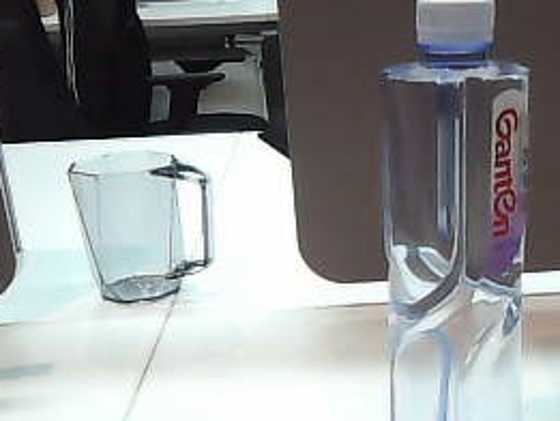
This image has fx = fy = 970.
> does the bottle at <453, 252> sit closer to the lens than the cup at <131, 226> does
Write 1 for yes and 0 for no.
1
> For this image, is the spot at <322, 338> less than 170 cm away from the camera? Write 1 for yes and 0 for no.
1
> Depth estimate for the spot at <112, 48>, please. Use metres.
3.022 m
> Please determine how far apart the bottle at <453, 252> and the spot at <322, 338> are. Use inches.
11.0 in
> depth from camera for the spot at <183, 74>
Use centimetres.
335.3 cm
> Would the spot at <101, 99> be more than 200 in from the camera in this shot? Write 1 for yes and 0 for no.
0
